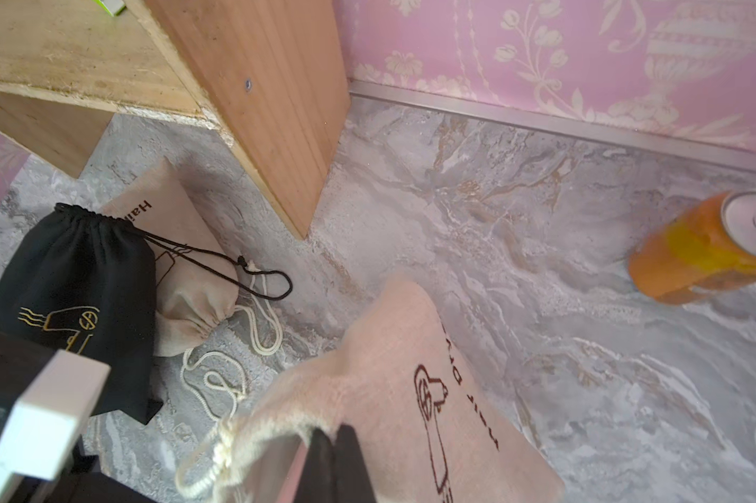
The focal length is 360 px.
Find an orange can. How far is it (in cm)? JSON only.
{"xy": [721, 248], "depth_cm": 25.7}
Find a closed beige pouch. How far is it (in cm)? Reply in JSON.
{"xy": [186, 270], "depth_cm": 38.7}
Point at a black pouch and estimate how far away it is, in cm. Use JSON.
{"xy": [79, 298], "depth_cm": 35.1}
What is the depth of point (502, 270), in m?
0.384
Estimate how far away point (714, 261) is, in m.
0.264
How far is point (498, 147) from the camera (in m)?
0.434
